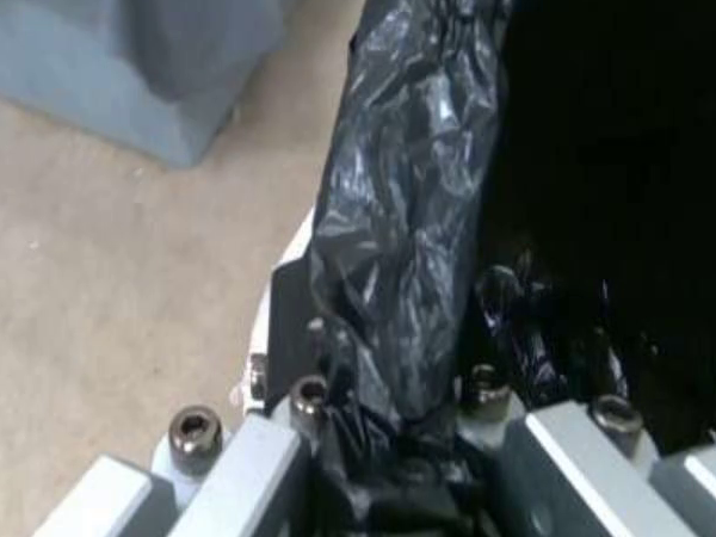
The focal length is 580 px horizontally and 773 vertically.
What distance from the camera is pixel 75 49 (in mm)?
576

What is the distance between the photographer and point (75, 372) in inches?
20.55

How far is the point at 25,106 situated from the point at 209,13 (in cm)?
35.0

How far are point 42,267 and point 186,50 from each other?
0.243 metres

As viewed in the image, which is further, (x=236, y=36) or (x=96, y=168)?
(x=96, y=168)

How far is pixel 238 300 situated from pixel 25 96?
36.3 centimetres

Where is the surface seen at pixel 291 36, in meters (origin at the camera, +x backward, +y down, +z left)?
(-0.747, -0.223, 0.086)

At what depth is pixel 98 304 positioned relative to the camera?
21.91 inches

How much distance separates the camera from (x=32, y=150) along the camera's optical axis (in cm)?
66.1

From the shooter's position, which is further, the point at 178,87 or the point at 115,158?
the point at 115,158

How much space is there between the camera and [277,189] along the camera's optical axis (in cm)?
62.5

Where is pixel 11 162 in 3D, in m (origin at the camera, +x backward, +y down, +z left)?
(-0.650, -0.094, 0.413)

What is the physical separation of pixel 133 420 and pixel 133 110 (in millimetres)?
254

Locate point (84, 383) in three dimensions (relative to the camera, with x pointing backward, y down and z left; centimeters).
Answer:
(-51.7, 8.1, 25.3)

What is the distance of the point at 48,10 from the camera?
0.550 meters

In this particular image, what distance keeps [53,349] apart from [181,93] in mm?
223

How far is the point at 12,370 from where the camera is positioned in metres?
0.523

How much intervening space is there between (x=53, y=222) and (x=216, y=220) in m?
0.185

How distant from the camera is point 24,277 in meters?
0.573

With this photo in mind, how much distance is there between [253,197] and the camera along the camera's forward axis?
2.035ft
